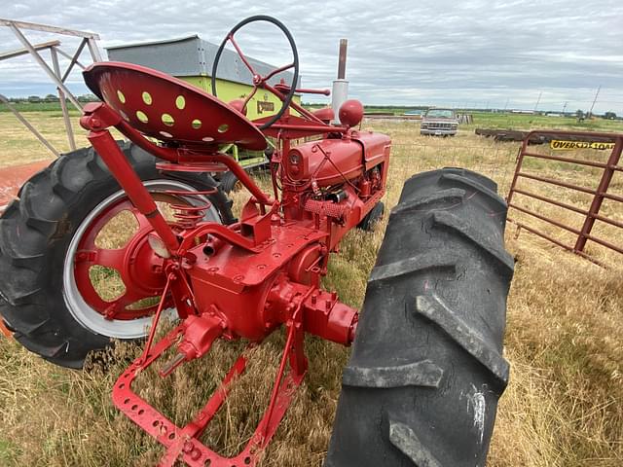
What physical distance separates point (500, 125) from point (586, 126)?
8.47m

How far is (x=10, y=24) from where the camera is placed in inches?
203

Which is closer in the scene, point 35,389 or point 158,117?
point 158,117

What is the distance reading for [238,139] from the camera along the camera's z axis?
1229 mm

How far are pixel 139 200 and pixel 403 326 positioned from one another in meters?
0.99

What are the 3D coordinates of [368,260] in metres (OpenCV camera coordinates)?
(0.55, 0.26, 3.26)

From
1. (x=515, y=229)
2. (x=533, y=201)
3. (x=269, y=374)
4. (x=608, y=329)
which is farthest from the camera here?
(x=533, y=201)

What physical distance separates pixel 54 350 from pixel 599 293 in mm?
3784

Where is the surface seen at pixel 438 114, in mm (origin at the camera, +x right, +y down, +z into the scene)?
(7704, -7231, 20516)

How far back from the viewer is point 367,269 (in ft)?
10.3

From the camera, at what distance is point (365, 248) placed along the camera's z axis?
3.45 meters

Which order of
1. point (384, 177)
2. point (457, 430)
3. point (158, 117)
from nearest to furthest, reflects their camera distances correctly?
point (457, 430), point (158, 117), point (384, 177)

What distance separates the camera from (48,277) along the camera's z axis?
1.63m

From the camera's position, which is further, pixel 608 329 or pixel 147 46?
pixel 147 46

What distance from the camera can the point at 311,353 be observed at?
2.05m

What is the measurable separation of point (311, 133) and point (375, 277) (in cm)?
132

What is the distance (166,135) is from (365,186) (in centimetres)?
228

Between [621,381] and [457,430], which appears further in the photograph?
[621,381]

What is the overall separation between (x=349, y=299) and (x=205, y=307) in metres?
1.36

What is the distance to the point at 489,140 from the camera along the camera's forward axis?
615 inches

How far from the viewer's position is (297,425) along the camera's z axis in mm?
1574

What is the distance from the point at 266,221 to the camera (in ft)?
5.45

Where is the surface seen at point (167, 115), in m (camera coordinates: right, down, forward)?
(-0.43, -0.35, 1.01)
